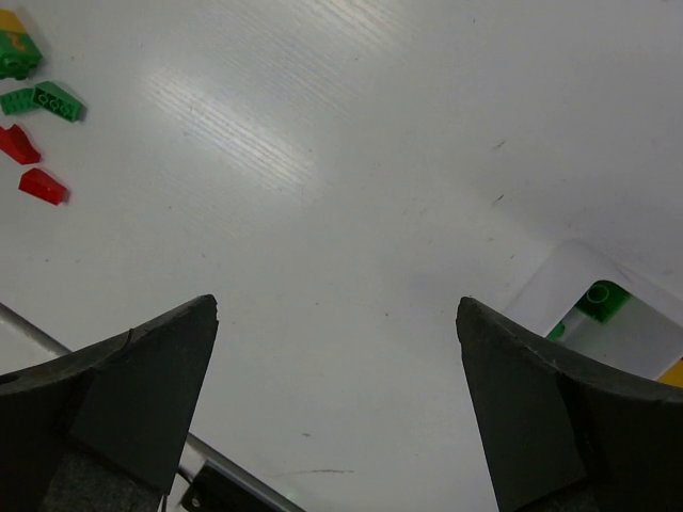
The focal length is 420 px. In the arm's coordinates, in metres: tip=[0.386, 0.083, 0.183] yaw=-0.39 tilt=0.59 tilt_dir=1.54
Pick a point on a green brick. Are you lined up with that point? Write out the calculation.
Green brick: at (50, 96)
Going straight down, the gripper lands at: (398, 205)
Error right in the picture ≈ -0.277 m
Error up in the picture ≈ 0.080 m
Picture right, in the arm's axes = (cos(yaw), sin(yaw)) = (cos(-0.39), sin(-0.39)) = (0.925, -0.380)
Picture up, in the arm's axes = (-sin(yaw), cos(yaw)) = (0.380, 0.925)
Move = error right · picture right + error up · picture up = -0.277 · (0.925, -0.380) + 0.080 · (0.380, 0.925) = (-0.226, 0.179) m
New position = tip + move = (0.386, 0.083) + (-0.226, 0.179) = (0.160, 0.262) m
Length of the move = √((-0.226)² + 0.179²) = 0.288 m
Lined up (within 0.02 m)? 0.288 ≥ 0.02, so no
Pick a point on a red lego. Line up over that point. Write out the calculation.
Red lego: at (36, 181)
Going straight down, the gripper lands at: (398, 205)
Error right in the picture ≈ -0.310 m
Error up in the picture ≈ 0.012 m
Picture right, in the arm's axes = (cos(yaw), sin(yaw)) = (cos(-0.39), sin(-0.39)) = (0.925, -0.380)
Picture up, in the arm's axes = (-sin(yaw), cos(yaw)) = (0.380, 0.925)
Move = error right · picture right + error up · picture up = -0.310 · (0.925, -0.380) + 0.012 · (0.380, 0.925) = (-0.282, 0.129) m
New position = tip + move = (0.386, 0.083) + (-0.282, 0.129) = (0.104, 0.212) m
Length of the move = √((-0.282)² + 0.129²) = 0.310 m
Lined up before moving (within 0.02 m)? 0.310 ≥ 0.02, so no
